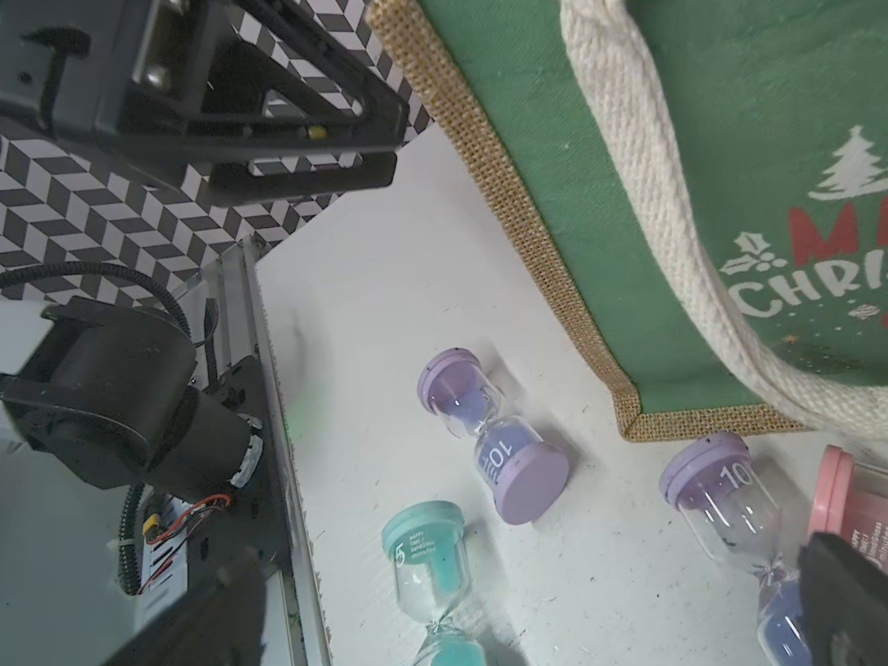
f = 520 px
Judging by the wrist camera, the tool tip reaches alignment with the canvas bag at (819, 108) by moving up.
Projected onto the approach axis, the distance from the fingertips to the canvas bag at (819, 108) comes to 6.5 centimetres.
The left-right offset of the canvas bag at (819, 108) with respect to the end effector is 7.4 centimetres right.
